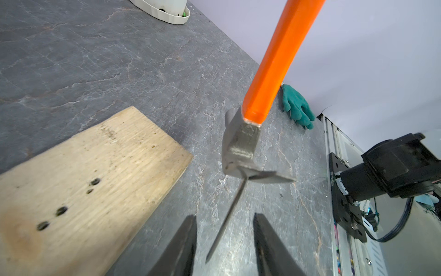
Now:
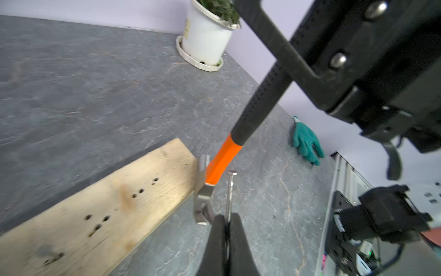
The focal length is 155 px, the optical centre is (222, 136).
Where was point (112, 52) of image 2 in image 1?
out of view
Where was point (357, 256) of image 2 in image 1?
[361, 216]
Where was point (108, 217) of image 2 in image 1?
out of view
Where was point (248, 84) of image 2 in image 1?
[224, 42]
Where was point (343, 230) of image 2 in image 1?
[347, 193]
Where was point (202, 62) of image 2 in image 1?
[162, 9]
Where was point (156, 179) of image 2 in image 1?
[95, 182]
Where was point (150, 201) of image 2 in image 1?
[85, 227]
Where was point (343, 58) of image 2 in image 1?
out of view
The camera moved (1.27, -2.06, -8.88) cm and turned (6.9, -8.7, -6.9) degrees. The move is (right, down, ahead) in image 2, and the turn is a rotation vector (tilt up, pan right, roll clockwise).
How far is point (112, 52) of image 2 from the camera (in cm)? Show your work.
Match in image 1: out of view, so can't triangulate
Estimated depth ≈ 36.3 cm
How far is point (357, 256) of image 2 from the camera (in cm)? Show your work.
Match in image 1: (361, 216)
Lens distortion: small, but non-square pixels can throw off triangulation
Estimated depth ≈ 34.5 cm
